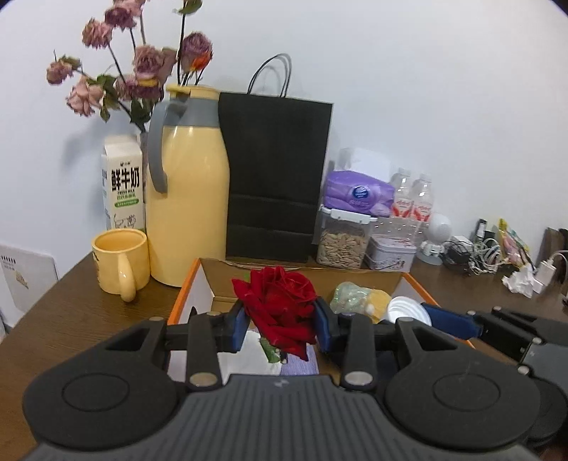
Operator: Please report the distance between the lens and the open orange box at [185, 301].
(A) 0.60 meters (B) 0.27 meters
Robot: B
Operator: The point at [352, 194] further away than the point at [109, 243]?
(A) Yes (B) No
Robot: A
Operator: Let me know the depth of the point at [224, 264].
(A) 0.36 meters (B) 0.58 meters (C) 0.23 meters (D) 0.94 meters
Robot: A
